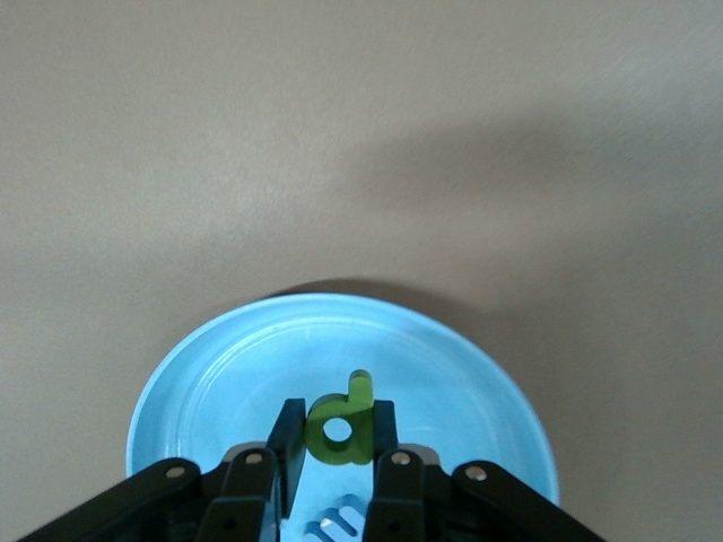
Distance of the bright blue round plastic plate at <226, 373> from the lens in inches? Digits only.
8.4
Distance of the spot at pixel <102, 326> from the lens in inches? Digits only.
8.8
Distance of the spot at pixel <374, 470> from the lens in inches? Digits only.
5.0
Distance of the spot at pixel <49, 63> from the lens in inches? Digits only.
7.7
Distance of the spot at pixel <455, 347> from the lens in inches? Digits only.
7.1
